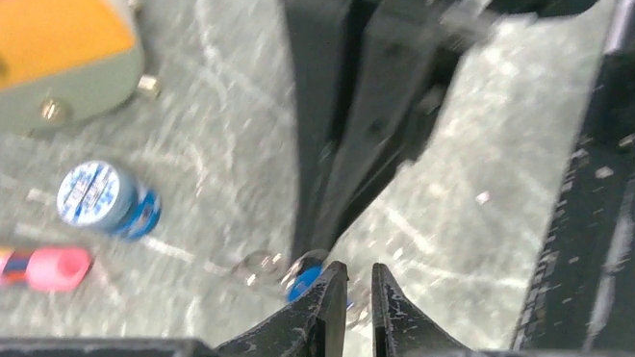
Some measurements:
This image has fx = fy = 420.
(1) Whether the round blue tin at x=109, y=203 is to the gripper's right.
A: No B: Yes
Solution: A: No
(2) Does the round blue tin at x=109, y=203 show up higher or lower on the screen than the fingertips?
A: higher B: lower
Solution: A: higher
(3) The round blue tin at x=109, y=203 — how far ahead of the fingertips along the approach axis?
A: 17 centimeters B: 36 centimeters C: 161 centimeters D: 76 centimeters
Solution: A: 17 centimeters
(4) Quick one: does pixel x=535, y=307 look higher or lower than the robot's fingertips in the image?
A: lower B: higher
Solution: A: lower
